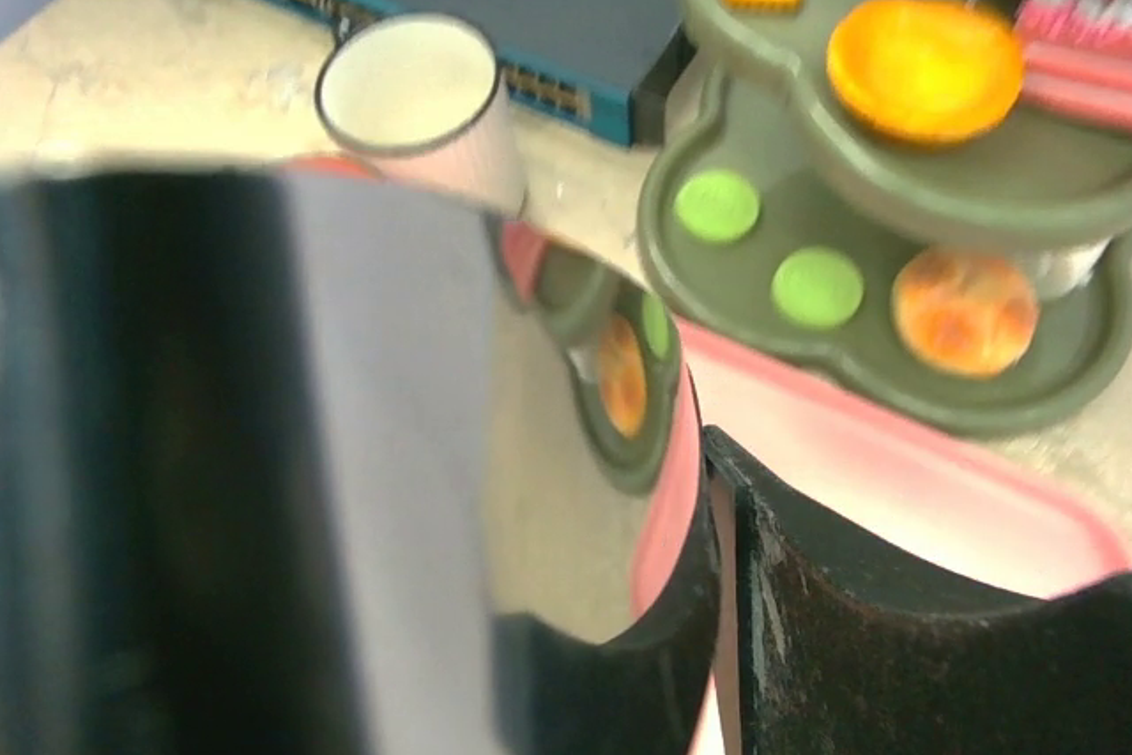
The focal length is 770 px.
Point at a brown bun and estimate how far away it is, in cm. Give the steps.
Location: (964, 294)
Edge pixels: (891, 305), (1035, 323)
Apparent size = sqrt((1035 - 891)**2 + (323 - 305)**2) = 145 px
True size ~ 6.3 cm
Distance from the camera = focal length * true size / apparent size = 770 * 6.3 / 145 = 33.5 cm
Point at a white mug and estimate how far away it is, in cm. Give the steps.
Location: (413, 92)
Edge pixels: (324, 64), (510, 126)
Apparent size = sqrt((510 - 324)**2 + (126 - 64)**2) = 196 px
True size ~ 9.4 cm
Distance from the camera = focal length * true size / apparent size = 770 * 9.4 / 196 = 36.9 cm
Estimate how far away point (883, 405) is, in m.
0.360
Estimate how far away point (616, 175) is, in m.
0.441
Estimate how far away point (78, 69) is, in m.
0.520
